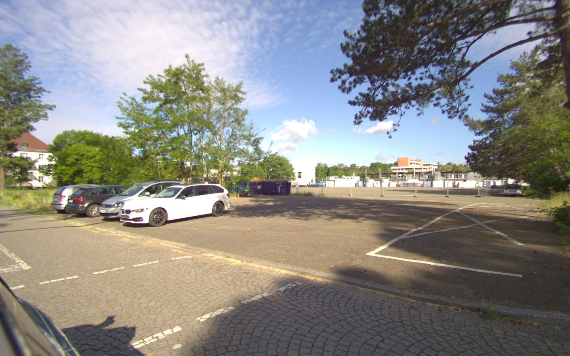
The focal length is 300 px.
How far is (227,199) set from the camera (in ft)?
43.7

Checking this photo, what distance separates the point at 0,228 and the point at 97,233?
13.2ft

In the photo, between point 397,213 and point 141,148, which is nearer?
point 397,213

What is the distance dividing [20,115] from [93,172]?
57.5 ft

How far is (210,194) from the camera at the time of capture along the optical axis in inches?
499

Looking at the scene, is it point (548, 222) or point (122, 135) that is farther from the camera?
point (122, 135)

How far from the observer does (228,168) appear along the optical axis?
81.0 ft

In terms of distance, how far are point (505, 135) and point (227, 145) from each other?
31.6m

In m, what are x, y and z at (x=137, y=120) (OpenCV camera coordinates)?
(-8.79, -3.38, 18.16)

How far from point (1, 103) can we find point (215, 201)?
7416 cm

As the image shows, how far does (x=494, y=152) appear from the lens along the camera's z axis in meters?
37.3

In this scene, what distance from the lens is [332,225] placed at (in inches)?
398

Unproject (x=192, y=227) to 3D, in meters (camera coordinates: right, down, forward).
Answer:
(-3.12, 1.75, 10.46)

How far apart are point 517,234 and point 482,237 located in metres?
1.01

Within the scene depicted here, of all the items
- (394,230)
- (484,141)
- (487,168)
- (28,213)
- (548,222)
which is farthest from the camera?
(484,141)

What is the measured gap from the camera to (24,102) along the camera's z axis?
6300 centimetres

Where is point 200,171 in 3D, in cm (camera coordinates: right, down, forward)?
(-658, -48, 2437)

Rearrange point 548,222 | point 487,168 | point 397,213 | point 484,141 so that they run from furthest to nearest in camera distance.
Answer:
point 484,141 > point 487,168 > point 397,213 > point 548,222

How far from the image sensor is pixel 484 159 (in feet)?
126

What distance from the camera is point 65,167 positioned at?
7364 centimetres

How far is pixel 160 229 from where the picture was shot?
10298 mm

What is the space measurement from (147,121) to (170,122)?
7.76 ft

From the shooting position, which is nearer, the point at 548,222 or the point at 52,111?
the point at 548,222
